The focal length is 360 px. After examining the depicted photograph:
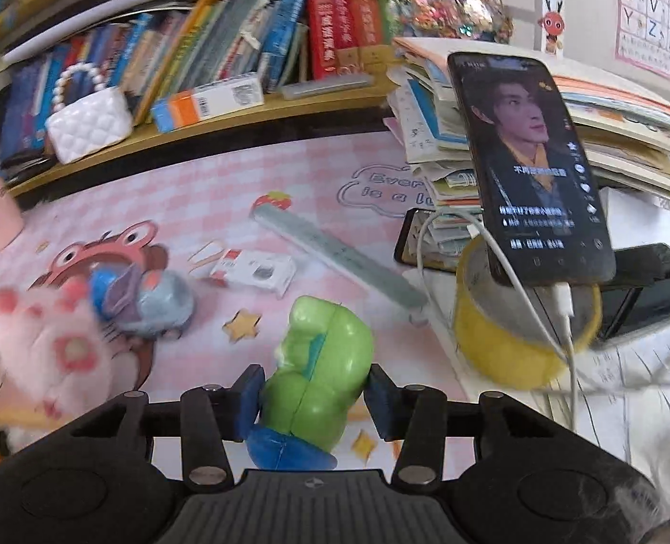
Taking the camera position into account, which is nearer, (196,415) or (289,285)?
(196,415)

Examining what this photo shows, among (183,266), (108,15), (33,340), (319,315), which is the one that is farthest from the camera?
(108,15)

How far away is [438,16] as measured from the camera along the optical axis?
348mm

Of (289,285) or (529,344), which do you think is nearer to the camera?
(529,344)

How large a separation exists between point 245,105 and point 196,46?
0.123 metres

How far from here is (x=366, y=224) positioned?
0.292 metres

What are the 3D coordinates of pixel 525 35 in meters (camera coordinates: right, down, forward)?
(0.268, -0.328, 0.359)

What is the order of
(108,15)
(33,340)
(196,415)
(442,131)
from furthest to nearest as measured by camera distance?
1. (108,15)
2. (442,131)
3. (33,340)
4. (196,415)

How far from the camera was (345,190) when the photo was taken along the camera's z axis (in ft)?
1.089

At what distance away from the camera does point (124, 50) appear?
1.219 feet

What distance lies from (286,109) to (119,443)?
435 mm

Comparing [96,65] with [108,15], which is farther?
[96,65]

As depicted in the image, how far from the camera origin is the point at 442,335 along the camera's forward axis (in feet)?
0.688

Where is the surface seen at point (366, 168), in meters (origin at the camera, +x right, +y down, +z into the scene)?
(0.033, -0.107, 0.358)

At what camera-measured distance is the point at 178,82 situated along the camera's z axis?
42.4 centimetres

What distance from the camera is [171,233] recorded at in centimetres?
31.3

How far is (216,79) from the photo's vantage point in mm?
433

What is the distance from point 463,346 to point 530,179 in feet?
0.333

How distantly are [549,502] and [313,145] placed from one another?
1.371 feet

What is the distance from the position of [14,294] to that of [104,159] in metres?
0.344

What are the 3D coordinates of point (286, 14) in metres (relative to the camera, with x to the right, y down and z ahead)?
(-0.059, -0.351, 0.387)

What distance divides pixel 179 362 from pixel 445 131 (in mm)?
239

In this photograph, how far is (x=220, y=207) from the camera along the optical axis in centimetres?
33.4
